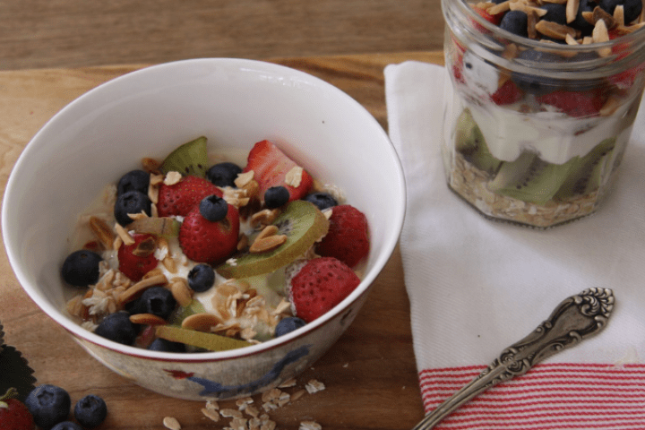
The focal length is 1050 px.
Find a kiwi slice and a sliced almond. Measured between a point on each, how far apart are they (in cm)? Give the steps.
Kiwi slice: at (294, 248), depth ≈ 39.7 cm
Sliced almond: at (201, 322), depth ≈ 38.7 cm
Offset across the image ≈ 4.3 cm
Depth offset = 39.7 - 38.7 = 1.0 cm
Straight-line distance = √(offset across the image² + depth offset²) = √(4.3² + 1.0²) = 4.4 cm
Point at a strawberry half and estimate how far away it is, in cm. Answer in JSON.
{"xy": [321, 287], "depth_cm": 38.6}
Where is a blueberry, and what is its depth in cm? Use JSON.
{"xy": [117, 328], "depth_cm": 38.7}
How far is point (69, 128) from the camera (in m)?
0.423
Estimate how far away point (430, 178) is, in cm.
48.7
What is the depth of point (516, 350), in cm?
42.1
